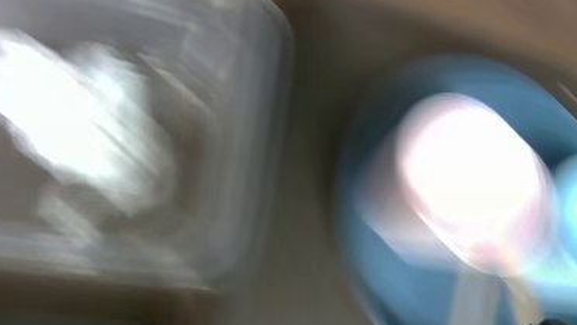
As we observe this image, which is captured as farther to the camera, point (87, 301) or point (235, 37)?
point (235, 37)

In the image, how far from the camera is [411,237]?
0.949 feet

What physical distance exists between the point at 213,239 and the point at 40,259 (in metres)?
0.09

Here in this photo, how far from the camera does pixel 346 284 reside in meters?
0.31

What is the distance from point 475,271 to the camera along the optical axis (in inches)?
12.89

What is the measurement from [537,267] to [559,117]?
4.54 inches

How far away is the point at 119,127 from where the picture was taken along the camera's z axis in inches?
11.44

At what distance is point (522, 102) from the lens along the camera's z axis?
329 millimetres

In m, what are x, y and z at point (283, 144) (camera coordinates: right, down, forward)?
(-0.003, -0.011, 0.316)

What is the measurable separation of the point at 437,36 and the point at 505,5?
0.08 metres

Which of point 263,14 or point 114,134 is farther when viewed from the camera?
point 263,14

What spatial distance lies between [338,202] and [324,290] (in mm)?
55

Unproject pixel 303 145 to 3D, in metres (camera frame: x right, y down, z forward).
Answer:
(0.010, -0.011, 0.320)

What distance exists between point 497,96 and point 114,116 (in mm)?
244

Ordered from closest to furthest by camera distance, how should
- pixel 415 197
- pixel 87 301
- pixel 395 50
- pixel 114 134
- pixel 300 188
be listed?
1. pixel 415 197
2. pixel 87 301
3. pixel 114 134
4. pixel 300 188
5. pixel 395 50

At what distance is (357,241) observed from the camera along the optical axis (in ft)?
1.02

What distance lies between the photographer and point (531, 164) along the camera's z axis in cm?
25.9

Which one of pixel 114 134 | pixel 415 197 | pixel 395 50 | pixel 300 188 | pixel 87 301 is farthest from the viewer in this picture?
pixel 395 50

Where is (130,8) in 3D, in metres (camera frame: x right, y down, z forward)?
(-0.093, -0.091, 0.309)

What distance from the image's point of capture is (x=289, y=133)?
31.9 cm

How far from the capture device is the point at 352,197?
1.050 ft

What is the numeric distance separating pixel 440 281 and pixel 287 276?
10.2 centimetres

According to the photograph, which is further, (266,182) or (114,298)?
(266,182)
